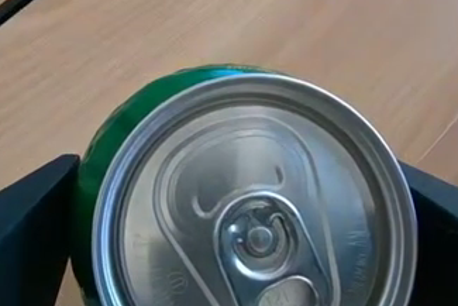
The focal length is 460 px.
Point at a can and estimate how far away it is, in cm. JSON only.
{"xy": [245, 223], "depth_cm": 7.9}
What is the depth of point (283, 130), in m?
0.08
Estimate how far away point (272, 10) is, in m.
0.24
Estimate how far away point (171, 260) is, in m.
0.08
